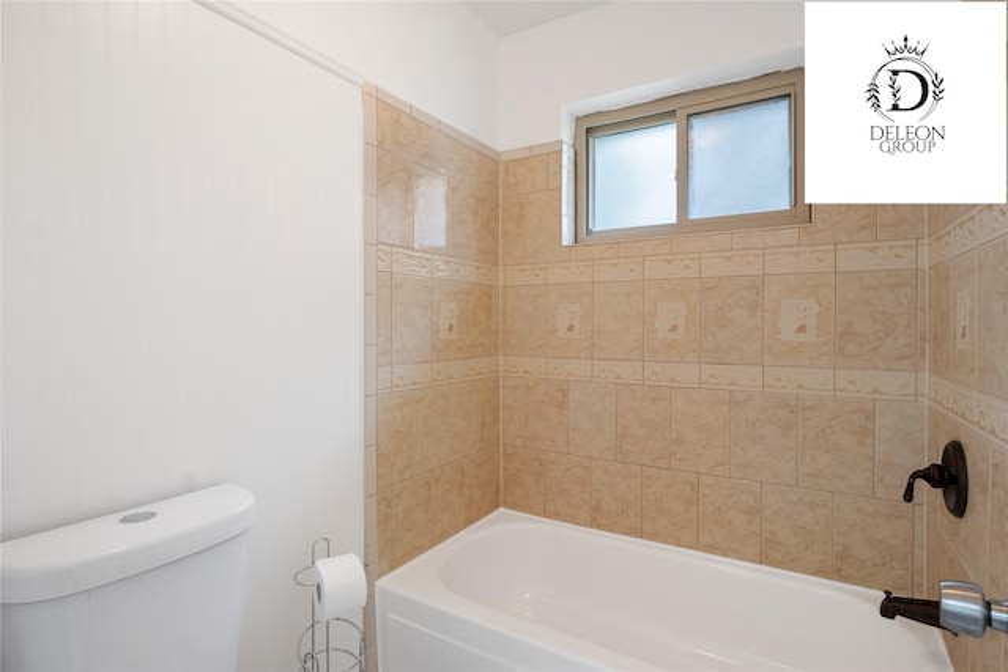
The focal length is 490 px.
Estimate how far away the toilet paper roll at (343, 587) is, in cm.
117.3
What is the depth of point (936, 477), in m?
1.137
